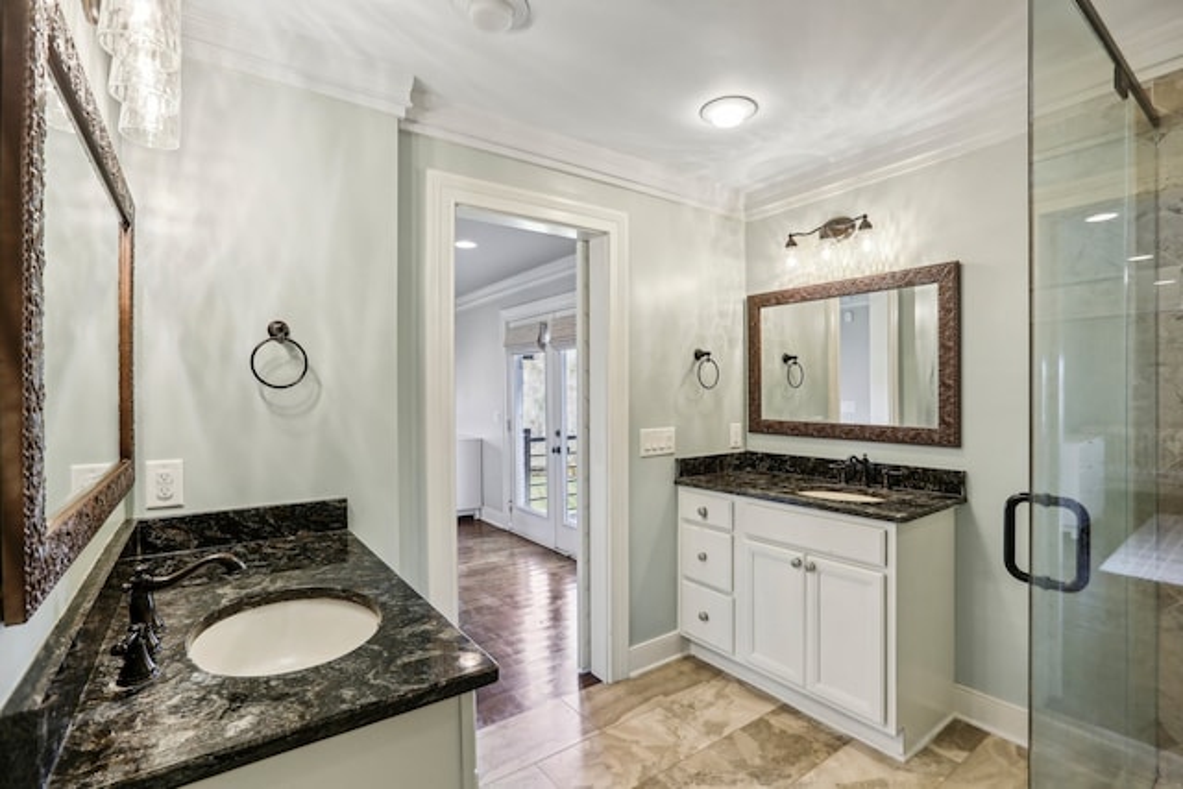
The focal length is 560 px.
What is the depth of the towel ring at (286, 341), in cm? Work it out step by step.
Endpoints: (279, 320), (279, 390)
Physical span ≈ 20.9 cm
Apparent span = 390 − 320 = 70 px
Depth = focal length × physical span / apparent span = 560 × 20.9 / 70 = 167.2 cm
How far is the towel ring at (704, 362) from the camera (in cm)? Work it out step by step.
Endpoints: (705, 349), (709, 390)
Physical span ≈ 21.4 cm
Apparent span = √((709 − 705)² + (390 − 349)²) = 41 px
Depth = focal length × physical span / apparent span = 560 × 21.4 / 41 = 292.3 cm
